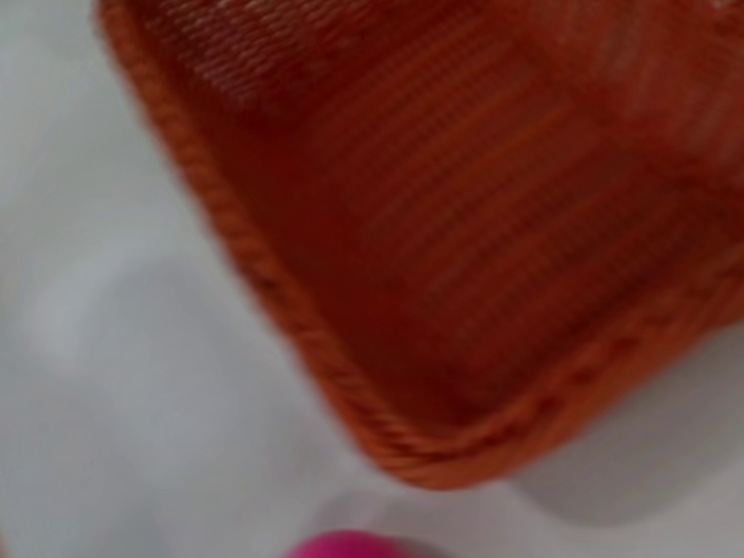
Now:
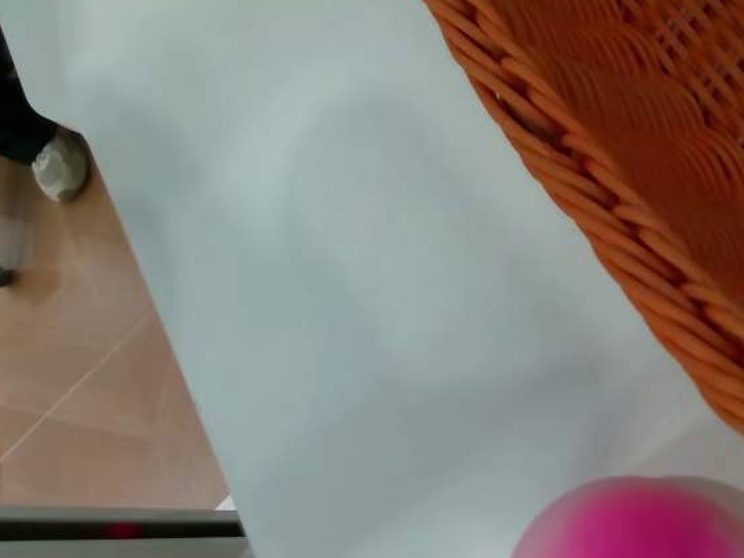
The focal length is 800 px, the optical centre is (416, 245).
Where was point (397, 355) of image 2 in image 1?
[183, 469]
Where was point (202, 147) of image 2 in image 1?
[25, 298]
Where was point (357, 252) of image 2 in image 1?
[156, 384]
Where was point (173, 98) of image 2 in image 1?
[2, 256]
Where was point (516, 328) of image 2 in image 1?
[280, 440]
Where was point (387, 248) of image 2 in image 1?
[182, 380]
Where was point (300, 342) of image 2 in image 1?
[99, 463]
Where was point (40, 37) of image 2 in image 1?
out of view
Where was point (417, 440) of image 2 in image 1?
[194, 539]
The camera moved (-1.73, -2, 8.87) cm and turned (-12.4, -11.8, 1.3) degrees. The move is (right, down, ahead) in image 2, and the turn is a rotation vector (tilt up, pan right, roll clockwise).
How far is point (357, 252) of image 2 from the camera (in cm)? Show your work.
Match in image 1: (156, 384)
Lens distortion: small
Corrected for the turn = (156, 384) rotated by (12.4, 11.8, -1.3) degrees = (333, 210)
Disparity in y = 210 - 252 = -42 px
Pixels from centre = 210 - 245 = -35 px
Depth = (focal length * move down - pixels from centre * move ahead) / disparity = (800 * (-2) - (-35) * 8.87) / (-42) = (-1600 - (-310.45)) / (-42) = -1289.55 / (-42) = 30.7 cm
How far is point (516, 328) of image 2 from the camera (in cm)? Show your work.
Match in image 1: (280, 440)
Lens distortion: small
Corrected for the turn = (280, 440) rotated by (12.4, 11.8, -1.3) degrees = (450, 262)
Disparity in x = 450 - 516 = -66 px
Pixels from centre = 450 - 416 = 34 px
Depth = (focal length * move right - pixels from centre * move ahead) / disparity = (800 * (-1.73) - 34 * 8.87) / (-66) = (-1384 - 301.58) / (-66) = -1685.58 / (-66) = 25.5 cm
